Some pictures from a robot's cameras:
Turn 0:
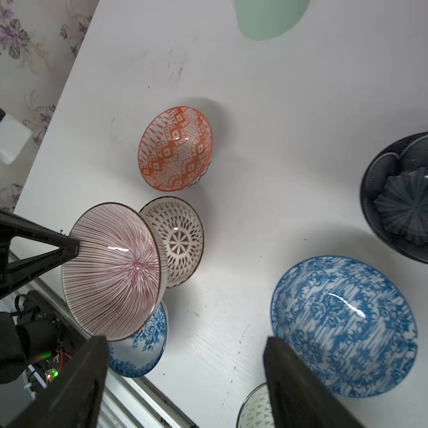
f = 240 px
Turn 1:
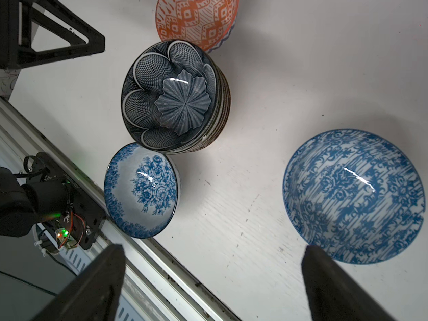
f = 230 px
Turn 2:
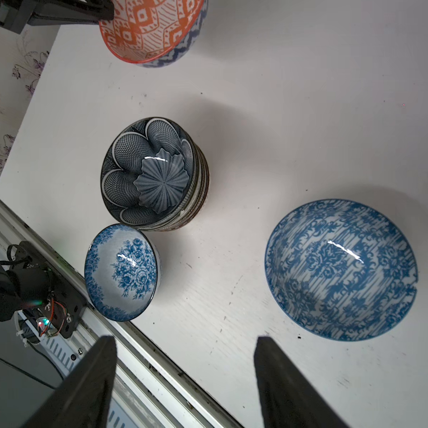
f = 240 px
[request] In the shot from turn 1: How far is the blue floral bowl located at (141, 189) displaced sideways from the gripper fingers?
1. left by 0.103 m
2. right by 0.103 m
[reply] 1.
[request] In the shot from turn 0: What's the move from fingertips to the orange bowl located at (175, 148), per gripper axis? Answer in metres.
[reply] left by 0.010 m / up by 0.002 m / forward by 0.323 m
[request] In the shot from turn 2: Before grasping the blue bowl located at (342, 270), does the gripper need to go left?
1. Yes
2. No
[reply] 2.
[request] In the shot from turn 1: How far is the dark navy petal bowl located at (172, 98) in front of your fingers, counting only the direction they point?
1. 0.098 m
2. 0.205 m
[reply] 2.
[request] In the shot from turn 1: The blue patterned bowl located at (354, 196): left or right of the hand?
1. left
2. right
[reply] 2.
